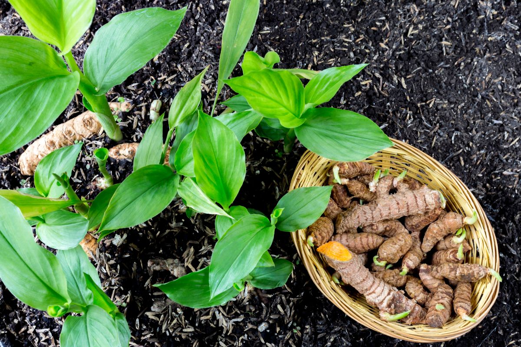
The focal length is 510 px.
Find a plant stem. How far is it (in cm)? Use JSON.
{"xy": [96, 102], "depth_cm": 56.5}
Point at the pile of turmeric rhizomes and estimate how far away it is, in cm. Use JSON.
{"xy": [396, 246], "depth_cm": 62.8}
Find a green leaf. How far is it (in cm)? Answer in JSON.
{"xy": [128, 44], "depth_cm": 52.9}
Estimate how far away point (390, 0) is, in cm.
79.0
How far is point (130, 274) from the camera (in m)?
0.619
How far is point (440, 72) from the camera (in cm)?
77.4
